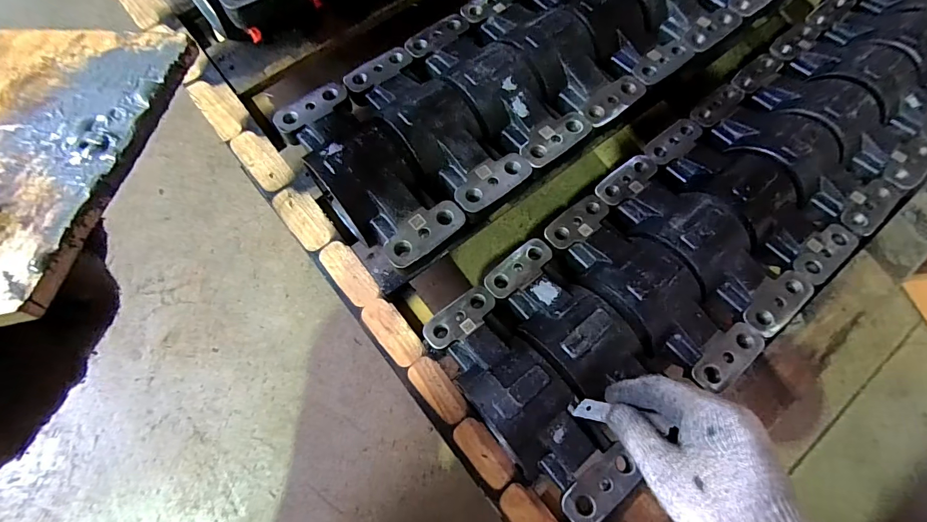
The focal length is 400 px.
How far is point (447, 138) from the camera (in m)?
0.39
